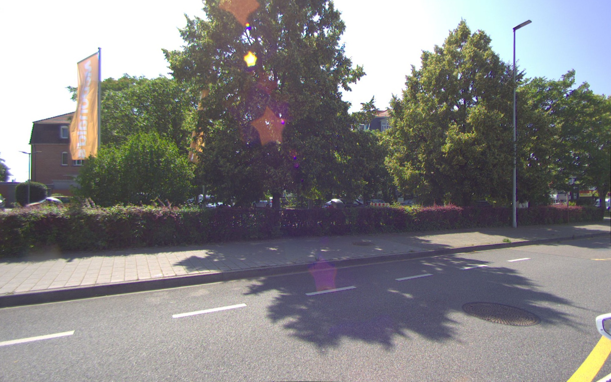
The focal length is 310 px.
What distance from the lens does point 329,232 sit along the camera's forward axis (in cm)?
1085

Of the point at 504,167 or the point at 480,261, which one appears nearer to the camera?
the point at 480,261

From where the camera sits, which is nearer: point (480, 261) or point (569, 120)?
point (480, 261)

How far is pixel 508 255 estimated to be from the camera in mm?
8377

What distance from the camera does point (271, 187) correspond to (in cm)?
1020

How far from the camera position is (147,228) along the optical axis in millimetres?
8012

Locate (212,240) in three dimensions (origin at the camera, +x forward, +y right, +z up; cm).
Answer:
(883, -270, -127)

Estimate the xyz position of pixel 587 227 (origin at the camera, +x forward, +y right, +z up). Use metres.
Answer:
(16.79, 14.99, -1.75)

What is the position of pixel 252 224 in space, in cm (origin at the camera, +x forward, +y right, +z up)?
(942, -167, -89)

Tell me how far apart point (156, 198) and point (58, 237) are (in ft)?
9.12

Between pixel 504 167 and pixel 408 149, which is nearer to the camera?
pixel 504 167

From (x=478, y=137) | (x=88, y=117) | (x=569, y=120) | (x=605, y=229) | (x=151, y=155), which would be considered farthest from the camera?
(x=569, y=120)

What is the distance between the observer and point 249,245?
8.30m

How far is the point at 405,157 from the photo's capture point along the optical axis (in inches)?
759

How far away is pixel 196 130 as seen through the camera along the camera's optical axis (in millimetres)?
11125

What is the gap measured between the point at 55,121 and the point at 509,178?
2487 inches

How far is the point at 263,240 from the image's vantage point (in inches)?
363

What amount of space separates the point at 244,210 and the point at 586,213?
26.7m

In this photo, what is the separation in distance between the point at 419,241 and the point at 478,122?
7.86m

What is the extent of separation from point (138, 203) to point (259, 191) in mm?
4828

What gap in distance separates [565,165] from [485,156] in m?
18.1

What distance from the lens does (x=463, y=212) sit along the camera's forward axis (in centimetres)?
1478

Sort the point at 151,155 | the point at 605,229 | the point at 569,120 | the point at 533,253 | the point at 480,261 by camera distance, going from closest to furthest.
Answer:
1. the point at 480,261
2. the point at 533,253
3. the point at 151,155
4. the point at 605,229
5. the point at 569,120
